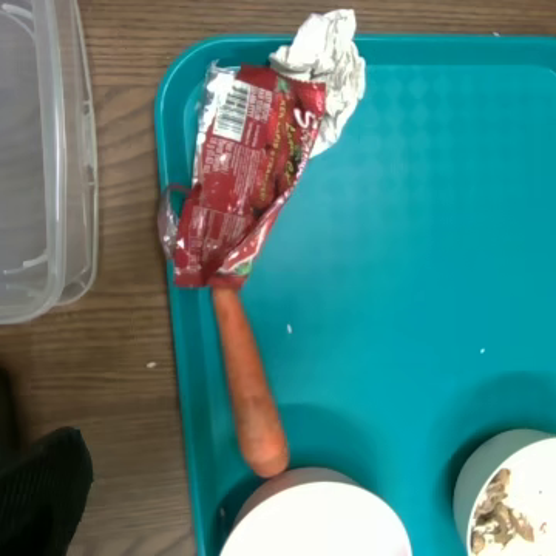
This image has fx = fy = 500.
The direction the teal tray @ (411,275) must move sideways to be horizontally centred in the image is left.
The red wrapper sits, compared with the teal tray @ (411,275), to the left in the photo.
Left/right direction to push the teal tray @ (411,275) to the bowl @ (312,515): left.
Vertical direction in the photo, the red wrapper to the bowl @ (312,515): down.
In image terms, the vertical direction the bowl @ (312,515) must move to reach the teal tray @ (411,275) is up.
